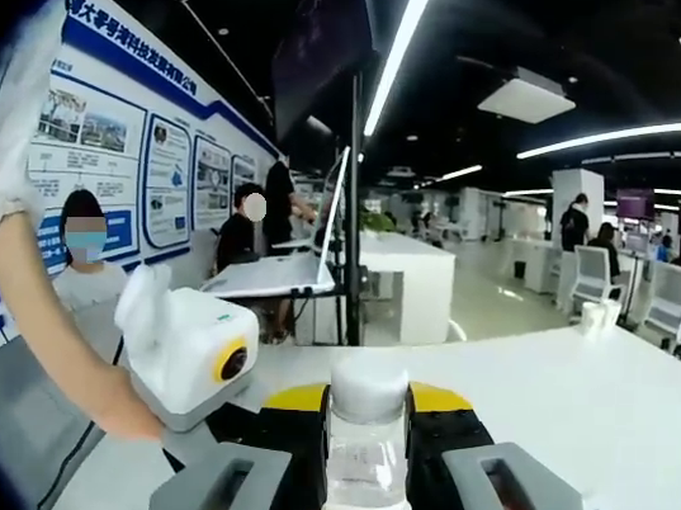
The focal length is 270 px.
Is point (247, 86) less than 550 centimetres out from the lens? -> yes
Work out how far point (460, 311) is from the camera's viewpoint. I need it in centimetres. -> 284.9 centimetres
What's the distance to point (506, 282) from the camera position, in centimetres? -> 393.2 centimetres
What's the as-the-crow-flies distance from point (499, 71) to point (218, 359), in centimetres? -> 325.4 centimetres
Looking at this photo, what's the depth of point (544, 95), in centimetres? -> 182.0 centimetres
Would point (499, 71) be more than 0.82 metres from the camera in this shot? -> yes
